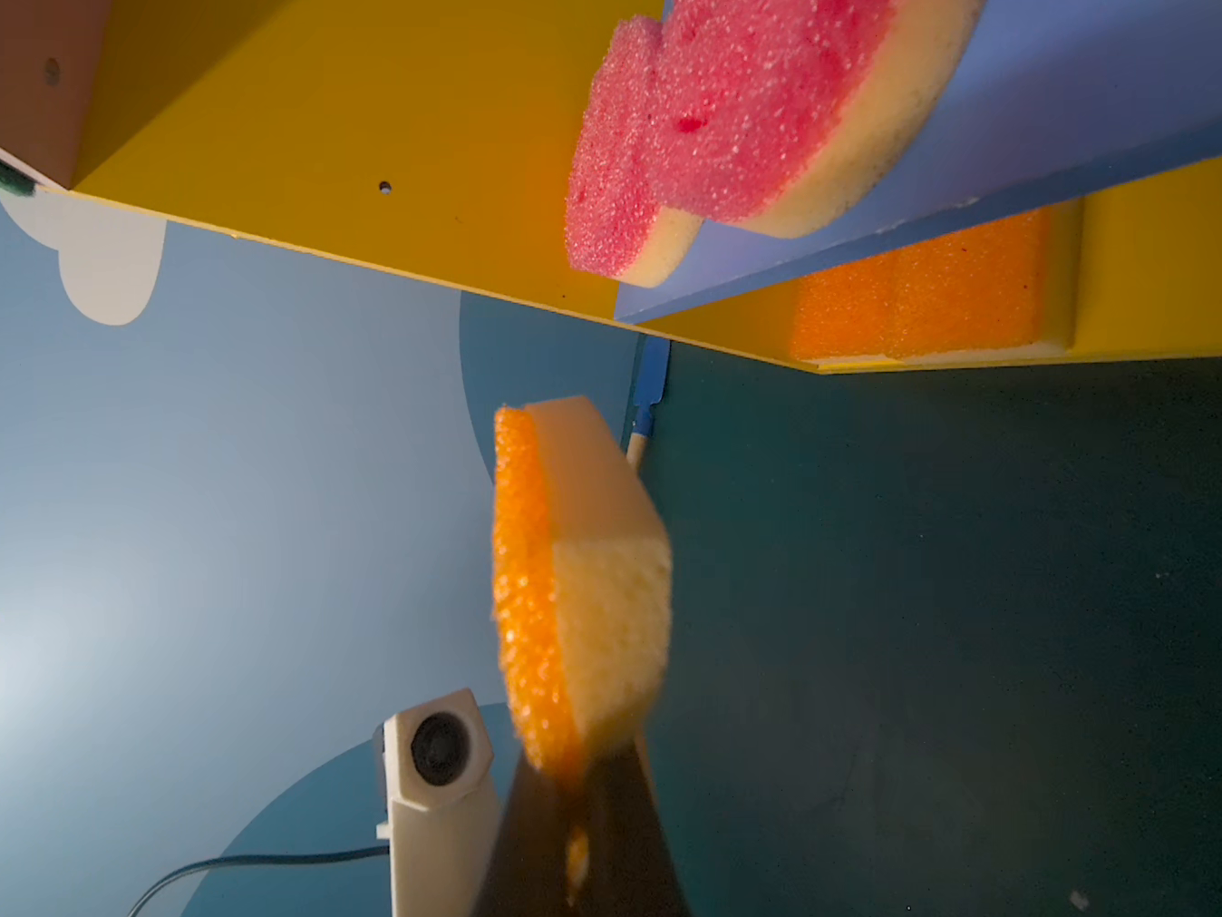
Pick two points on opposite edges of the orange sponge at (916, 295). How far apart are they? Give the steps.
Real size: about 13.6 cm
Opposite edges: (795, 310), (1074, 276)
Size in the image = sqrt((1074 - 795)^2 + (310 - 276)^2) = 281 px
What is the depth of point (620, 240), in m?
0.250
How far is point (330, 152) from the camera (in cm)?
29.3
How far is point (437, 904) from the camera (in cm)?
19.5
